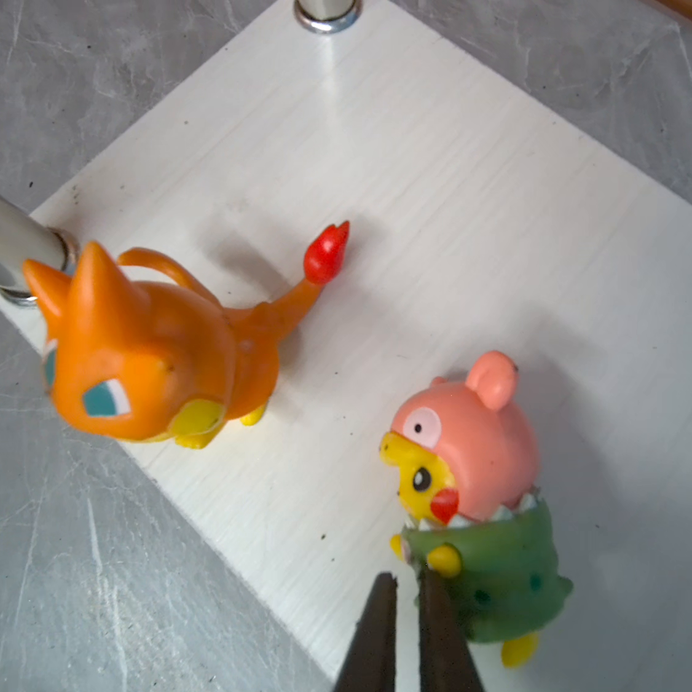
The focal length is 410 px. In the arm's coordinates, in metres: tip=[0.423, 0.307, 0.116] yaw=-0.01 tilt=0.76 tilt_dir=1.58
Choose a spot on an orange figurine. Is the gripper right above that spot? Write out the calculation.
Orange figurine: at (151, 358)
Where the gripper would land: (404, 564)
Gap right in the picture ≈ -0.049 m
Gap up in the picture ≈ 0.046 m
Picture right, in the arm's axes = (cos(yaw), sin(yaw)) = (cos(-0.01), sin(-0.01)) = (1.000, -0.010)
Picture up, in the arm's axes = (-sin(yaw), cos(yaw)) = (0.010, 1.000)
Move = gap right × picture right + gap up × picture up = -0.049 × (1.000, -0.010) + 0.046 × (0.010, 1.000) = (-0.049, 0.046) m
New position = tip + move = (0.423, 0.307) + (-0.049, 0.046) = (0.374, 0.353) m
Distance to move = √((-0.049)² + 0.046²) = 0.067 m
Lined up (within 0.02 m)? 0.067 ≥ 0.02, so no
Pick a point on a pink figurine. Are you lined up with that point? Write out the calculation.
Pink figurine: at (469, 447)
Where the gripper would land: (404, 564)
Gap right in the picture ≈ 0.017 m
Gap up in the picture ≈ 0.030 m
Picture right, in the arm's axes = (cos(yaw), sin(yaw)) = (cos(-0.01), sin(-0.01)) = (1.000, -0.010)
Picture up, in the arm's axes = (-sin(yaw), cos(yaw)) = (0.010, 1.000)
Move = gap right × picture right + gap up × picture up = 0.017 × (1.000, -0.010) + 0.030 × (0.010, 1.000) = (0.017, 0.030) m
New position = tip + move = (0.423, 0.307) + (0.017, 0.030) = (0.440, 0.337) m
Distance to move = √(0.017² + 0.030²) = 0.034 m
Lined up (within 0.02 m)? 0.034 ≥ 0.02, so no
